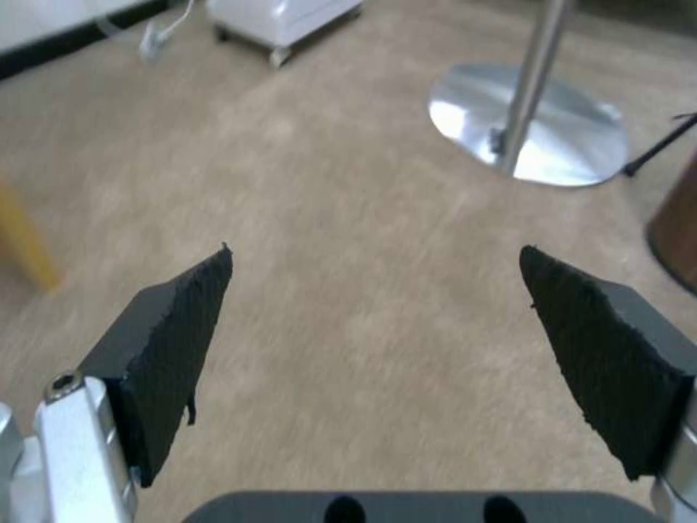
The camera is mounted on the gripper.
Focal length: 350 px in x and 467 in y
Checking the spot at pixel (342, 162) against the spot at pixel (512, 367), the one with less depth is the spot at pixel (512, 367).
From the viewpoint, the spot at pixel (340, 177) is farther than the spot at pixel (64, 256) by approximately 6.9 in.
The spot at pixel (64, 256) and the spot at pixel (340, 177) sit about 21.1 in from each other.
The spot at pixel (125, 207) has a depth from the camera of 27.8 in.
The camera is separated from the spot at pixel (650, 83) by 47.8 in.
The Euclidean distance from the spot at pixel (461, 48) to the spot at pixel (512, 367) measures 42.0 in.
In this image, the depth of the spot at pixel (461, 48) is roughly 51.6 in.
